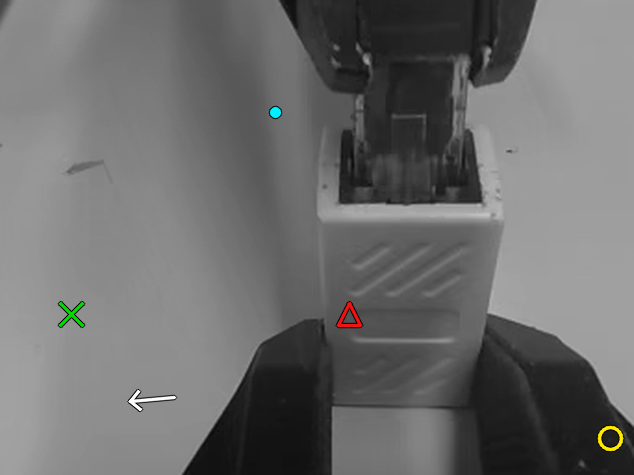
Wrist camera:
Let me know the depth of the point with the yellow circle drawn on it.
6.6 cm.
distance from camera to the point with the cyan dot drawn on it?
14.6 cm.
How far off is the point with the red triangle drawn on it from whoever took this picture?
8.8 cm.
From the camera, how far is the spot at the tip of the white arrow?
10.3 cm.
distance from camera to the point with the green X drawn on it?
11.4 cm.
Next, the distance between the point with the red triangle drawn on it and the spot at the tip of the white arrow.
3.6 cm.
